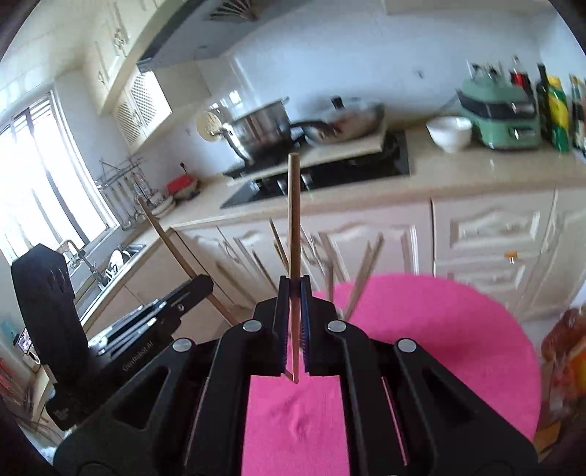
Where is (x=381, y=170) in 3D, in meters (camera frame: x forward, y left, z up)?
(0.631, -0.260, 0.167)

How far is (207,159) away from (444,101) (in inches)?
60.69

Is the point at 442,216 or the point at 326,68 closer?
the point at 442,216

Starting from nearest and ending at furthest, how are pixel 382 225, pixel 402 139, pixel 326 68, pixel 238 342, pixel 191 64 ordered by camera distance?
pixel 238 342, pixel 382 225, pixel 402 139, pixel 326 68, pixel 191 64

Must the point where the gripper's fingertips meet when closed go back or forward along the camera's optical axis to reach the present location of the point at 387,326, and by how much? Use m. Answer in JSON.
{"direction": "forward", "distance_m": 0.210}

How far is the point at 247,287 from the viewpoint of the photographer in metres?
1.20

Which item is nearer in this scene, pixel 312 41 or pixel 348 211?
pixel 348 211

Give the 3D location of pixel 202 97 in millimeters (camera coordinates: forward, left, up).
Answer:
(1119, 553, 770)

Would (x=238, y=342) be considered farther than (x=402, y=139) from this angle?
No

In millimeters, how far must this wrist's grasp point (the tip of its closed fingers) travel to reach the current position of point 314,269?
731

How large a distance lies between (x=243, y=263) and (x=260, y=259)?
0.13 metres

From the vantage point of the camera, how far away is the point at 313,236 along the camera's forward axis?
73.9cm

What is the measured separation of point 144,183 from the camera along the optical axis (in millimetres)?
1480

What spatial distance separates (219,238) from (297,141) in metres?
0.56

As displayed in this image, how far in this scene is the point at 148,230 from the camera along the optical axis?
1.32m

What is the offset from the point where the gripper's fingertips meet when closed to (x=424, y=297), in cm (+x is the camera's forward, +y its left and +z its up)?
(22.0, -23.7, -9.5)

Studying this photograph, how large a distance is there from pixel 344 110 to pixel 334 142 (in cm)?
12.6

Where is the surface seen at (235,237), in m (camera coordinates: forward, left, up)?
(0.936, 0.252, -0.052)

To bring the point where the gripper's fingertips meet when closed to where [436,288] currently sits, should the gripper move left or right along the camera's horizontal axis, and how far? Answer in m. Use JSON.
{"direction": "right", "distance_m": 0.265}

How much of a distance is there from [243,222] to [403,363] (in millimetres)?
817

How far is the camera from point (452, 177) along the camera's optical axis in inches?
17.89

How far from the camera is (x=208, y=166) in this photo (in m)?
1.57

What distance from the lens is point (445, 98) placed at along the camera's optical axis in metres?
0.70

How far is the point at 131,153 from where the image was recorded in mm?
1365

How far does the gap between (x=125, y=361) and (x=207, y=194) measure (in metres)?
1.36

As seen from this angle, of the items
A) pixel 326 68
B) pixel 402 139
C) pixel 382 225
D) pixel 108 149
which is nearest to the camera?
pixel 382 225

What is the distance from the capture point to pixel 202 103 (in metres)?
1.22
